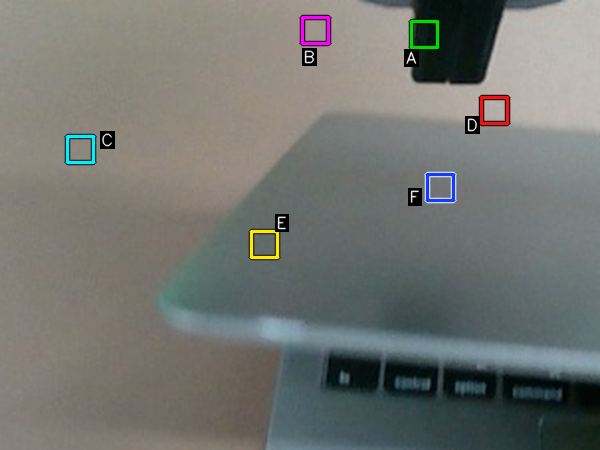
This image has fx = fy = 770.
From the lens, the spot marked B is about 35.4 cm away.
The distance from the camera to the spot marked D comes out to 31.7 cm.
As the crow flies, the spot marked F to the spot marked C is 15.6 cm.
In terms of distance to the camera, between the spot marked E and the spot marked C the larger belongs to the spot marked C.
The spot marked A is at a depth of 14.1 cm.
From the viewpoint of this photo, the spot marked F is 24.0 cm away.
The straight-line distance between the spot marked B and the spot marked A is 21.9 cm.
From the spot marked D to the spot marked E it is 15.6 cm.
